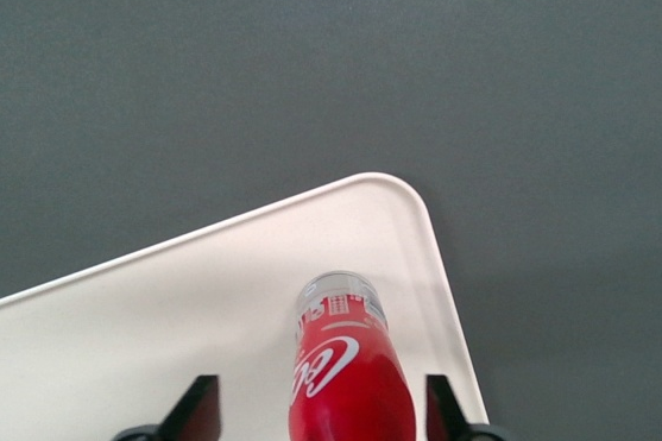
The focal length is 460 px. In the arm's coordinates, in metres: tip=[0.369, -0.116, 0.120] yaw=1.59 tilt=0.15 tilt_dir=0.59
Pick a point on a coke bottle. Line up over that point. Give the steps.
Coke bottle: at (350, 419)
Where the gripper would land: (316, 392)
Error right in the picture ≈ 0.010 m
Error up in the picture ≈ 0.002 m
Picture right, in the arm's axes = (cos(yaw), sin(yaw)) = (cos(1.59), sin(1.59)) = (-0.019, 1.000)
Picture up, in the arm's axes = (-sin(yaw), cos(yaw)) = (-1.000, -0.019)
Move = error right · picture right + error up · picture up = 0.010 · (-0.019, 1.000) + 0.002 · (-1.000, -0.019) = (-0.002, 0.010) m
New position = tip + move = (0.369, -0.116) + (-0.002, 0.010) = (0.367, -0.106) m
Distance to move = √((-0.002)² + 0.010²) = 0.010 m
Lined up already (within 0.02 m)? 0.010 < 0.02, so yes
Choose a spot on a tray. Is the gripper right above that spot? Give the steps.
Tray: at (139, 319)
Where the gripper would land: (316, 392)
Error right in the picture ≈ -0.105 m
Error up in the picture ≈ -0.025 m, ignoring height (the point only appears above the landing spot because of the viewpoint)
Picture right, in the arm's axes = (cos(yaw), sin(yaw)) = (cos(1.59), sin(1.59)) = (-0.019, 1.000)
Picture up, in the arm's axes = (-sin(yaw), cos(yaw)) = (-1.000, -0.019)
Move = error right · picture right + error up · picture up = -0.105 · (-0.019, 1.000) + (-0.025) · (-1.000, -0.019) = (0.027, -0.105) m
New position = tip + move = (0.369, -0.116) + (0.027, -0.105) = (0.396, -0.221) m
Distance to move = √(0.027² + (-0.105)²) = 0.108 m
Lined up (within 0.02 m)? 0.108 ≥ 0.02, so no
